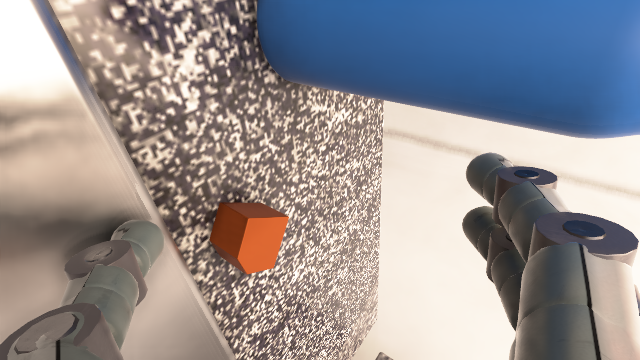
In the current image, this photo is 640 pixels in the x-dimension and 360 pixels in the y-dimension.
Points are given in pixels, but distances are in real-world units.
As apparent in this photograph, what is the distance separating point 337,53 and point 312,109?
0.286 feet

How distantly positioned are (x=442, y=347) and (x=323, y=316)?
53.7 centimetres

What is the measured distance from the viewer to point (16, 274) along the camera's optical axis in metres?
0.105

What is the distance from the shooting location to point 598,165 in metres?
1.113

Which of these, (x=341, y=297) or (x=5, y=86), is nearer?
(x=5, y=86)

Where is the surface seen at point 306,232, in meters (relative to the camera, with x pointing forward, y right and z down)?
(0.277, -0.012, 0.045)

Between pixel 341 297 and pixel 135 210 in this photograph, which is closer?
pixel 135 210

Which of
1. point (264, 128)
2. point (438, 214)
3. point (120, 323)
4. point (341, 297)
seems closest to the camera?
point (120, 323)

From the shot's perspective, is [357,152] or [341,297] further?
[341,297]

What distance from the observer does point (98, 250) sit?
10.3cm

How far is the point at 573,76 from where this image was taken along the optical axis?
0.318 ft

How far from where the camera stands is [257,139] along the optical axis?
0.197m

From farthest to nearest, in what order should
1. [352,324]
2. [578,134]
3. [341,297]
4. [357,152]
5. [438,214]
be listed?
[438,214] > [352,324] > [341,297] > [357,152] > [578,134]

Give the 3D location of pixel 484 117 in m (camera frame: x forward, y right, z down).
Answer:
(0.132, 0.068, -0.026)

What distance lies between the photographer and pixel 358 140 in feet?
0.983

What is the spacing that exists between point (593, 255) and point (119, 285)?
0.377 ft

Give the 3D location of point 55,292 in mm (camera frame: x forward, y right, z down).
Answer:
(116, -96, 41)

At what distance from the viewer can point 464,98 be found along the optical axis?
0.124 m

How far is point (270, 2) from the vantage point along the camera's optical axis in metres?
0.157

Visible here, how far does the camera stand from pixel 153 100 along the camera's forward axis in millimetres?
140

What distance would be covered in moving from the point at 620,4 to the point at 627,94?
25 mm

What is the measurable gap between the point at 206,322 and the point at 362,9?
0.181 m

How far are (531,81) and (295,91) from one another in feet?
0.454
